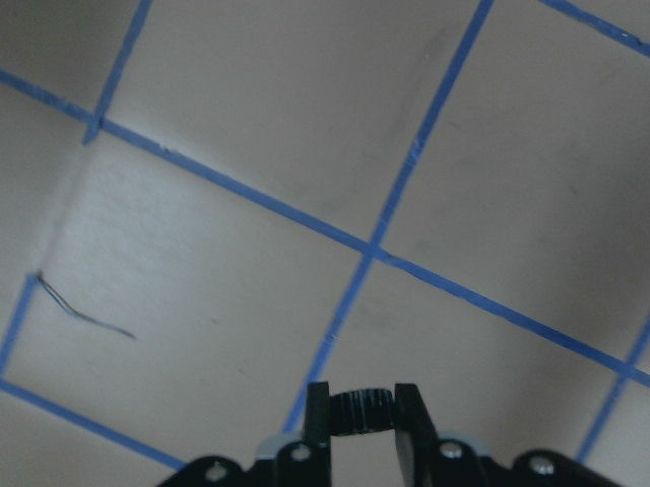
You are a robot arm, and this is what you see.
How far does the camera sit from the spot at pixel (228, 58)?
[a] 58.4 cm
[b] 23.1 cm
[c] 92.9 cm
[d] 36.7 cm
d
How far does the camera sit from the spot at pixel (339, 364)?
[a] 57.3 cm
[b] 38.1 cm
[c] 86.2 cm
b
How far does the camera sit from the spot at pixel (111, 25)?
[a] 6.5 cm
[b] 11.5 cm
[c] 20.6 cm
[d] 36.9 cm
d
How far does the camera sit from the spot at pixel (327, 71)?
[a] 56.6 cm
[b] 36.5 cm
b
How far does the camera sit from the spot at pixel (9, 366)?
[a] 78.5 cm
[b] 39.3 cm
b
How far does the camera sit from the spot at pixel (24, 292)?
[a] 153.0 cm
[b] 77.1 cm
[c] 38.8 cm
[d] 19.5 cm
c
